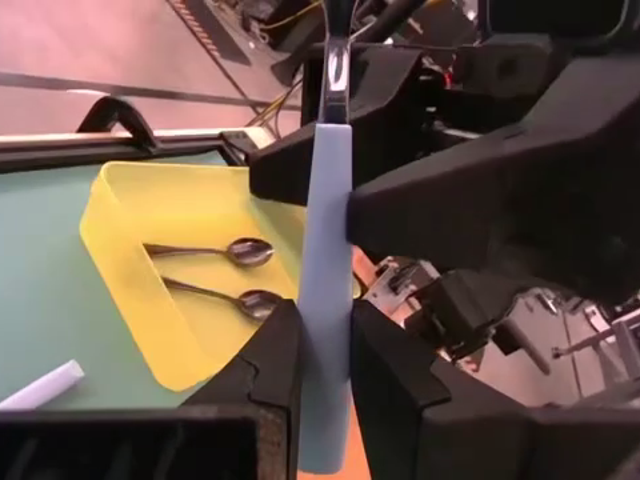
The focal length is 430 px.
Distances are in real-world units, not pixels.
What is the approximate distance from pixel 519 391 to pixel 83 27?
11.766 feet

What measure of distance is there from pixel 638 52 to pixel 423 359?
0.120 m

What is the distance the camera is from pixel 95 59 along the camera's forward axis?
2061mm

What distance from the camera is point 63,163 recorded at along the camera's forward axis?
1.229ft

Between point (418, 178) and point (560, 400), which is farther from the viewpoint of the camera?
point (560, 400)

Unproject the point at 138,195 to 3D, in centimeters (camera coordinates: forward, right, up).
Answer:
(38.2, -16.6, 4.1)

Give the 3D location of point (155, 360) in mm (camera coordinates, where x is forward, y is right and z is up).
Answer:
(317, -125, -92)

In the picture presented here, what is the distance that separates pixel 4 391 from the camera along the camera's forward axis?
24.2 cm

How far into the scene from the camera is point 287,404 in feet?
0.197

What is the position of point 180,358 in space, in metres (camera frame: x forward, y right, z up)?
(0.302, -0.101, -0.085)

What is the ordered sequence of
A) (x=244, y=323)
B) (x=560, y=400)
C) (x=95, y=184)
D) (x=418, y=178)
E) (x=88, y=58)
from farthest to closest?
(x=560, y=400)
(x=88, y=58)
(x=244, y=323)
(x=95, y=184)
(x=418, y=178)

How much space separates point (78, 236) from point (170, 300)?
11.5cm

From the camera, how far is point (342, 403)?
0.095 meters

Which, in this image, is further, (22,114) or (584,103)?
(22,114)

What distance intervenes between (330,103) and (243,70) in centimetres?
351.1

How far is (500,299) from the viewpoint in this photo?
49.9 cm

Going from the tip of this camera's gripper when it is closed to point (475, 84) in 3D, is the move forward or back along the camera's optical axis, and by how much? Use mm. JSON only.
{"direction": "forward", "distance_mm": 49}

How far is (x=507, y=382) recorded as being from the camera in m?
3.132

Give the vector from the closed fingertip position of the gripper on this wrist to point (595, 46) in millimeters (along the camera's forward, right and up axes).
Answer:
(30, 84, 80)

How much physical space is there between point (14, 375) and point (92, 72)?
2.135 m

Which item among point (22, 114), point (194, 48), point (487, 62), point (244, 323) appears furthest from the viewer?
point (194, 48)

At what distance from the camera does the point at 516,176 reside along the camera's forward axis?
0.100 meters

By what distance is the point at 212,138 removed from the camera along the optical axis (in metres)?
0.574

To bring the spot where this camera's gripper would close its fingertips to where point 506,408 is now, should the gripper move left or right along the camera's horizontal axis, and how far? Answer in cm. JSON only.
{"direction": "right", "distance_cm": 2.3}

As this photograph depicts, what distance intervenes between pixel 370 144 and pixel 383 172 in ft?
0.046

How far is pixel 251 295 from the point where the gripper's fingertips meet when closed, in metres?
0.342
